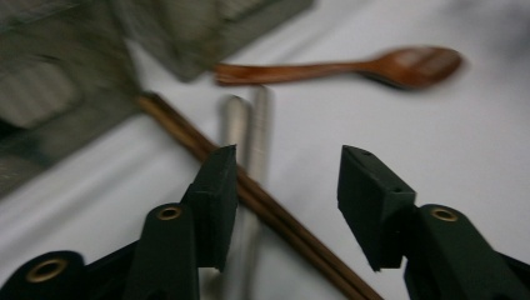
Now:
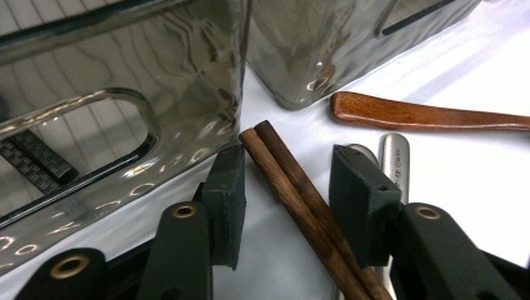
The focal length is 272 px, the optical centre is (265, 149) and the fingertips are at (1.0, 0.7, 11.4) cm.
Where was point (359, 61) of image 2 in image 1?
[228, 41]
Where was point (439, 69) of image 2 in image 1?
[294, 41]
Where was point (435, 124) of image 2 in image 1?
[290, 77]
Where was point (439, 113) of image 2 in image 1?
[292, 69]
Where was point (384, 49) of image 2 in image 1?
[246, 31]
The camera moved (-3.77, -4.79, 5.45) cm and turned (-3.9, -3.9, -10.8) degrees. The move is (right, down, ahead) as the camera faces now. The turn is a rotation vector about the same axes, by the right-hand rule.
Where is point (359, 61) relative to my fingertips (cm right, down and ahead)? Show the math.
In image 1: (228, 41)
Lens distortion: small
Corrected for the turn = (228, 41) rotated by (3.9, 3.9, 10.8) degrees = (269, 16)
Parallax in x = 269 - 359 = -90 px
Pixels from centre = 269 - 265 = 4 px
Depth = (focal length × move right - pixels from centre × move ahead) / parallax = (272 × (-3.77) - 4 × 5.45) / (-90) = (-1025.44 - 21.8) / (-90) = -1047.24 / (-90) = 11.6 cm
Right of the camera = (x - centre x) × depth / focal length = (359 - 265) × 11.6 / 272 = 4.0 cm
Down from the camera = (y - centre y) × depth / focal length = (61 - 149) × 11.6 / 272 = -3.8 cm
From the fingertips = (right, down, depth) - fingertips = (4.0, -3.8, 11.6) - (1.0, 0.7, 11.4) = (3.0, -4.5, 0.2) cm
Is that point where the fingertips would close? no
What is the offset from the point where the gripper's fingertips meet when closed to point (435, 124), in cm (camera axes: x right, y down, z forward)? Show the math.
In image 1: (290, 77)
Lens distortion: small
Corrected for the turn = (290, 77) rotated by (3.9, 3.9, 10.8) degrees = (325, 64)
Parallax in x = 325 - 435 = -110 px
Pixels from centre = 325 - 265 = 60 px
Depth = (focal length × move right - pixels from centre × move ahead) / parallax = (272 × (-3.77) - 60 × 5.45) / (-110) = (-1025.44 - 327) / (-110) = -1352.44 / (-110) = 12.3 cm
Right of the camera = (x - centre x) × depth / focal length = (435 - 265) × 12.3 / 272 = 7.7 cm
Down from the camera = (y - centre y) × depth / focal length = (124 - 149) × 12.3 / 272 = -1.1 cm
From the fingertips = (right, down, depth) - fingertips = (7.7, -1.1, 12.3) - (1.0, 0.7, 11.4) = (6.7, -1.8, 0.9) cm
Is that point where the fingertips would close? no
